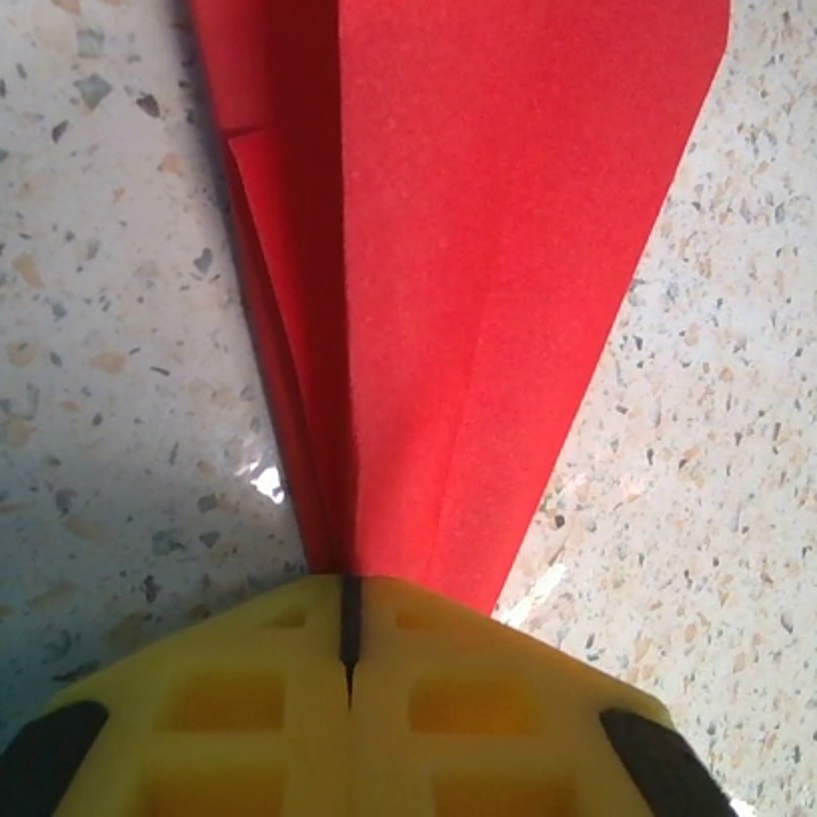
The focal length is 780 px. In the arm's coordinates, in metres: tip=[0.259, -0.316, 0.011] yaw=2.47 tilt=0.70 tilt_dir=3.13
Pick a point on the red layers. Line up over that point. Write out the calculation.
Red layers: at (501, 157)
Where the gripper would land: (338, 613)
Error right in the image ≈ 0.019 m
Error up in the image ≈ 0.056 m
Image right, in the arm's axes = (cos(yaw), sin(yaw)) = (cos(2.47), sin(2.47)) = (-0.783, 0.622)
Image up, in the arm's axes = (-sin(yaw), cos(yaw)) = (-0.622, -0.783)
Move = error right × image right + error up × image up = 0.019 × (-0.783, 0.622) + 0.056 × (-0.622, -0.783) = (-0.050, -0.032) m
Goal = tip + move = (0.259, -0.316) + (-0.050, -0.032) = (0.209, -0.348) m
Length of the move = √((-0.050)² + (-0.032)²) = 0.059 m
Lined up before the move (within 0.02 m)? 0.059 ≥ 0.02, so no
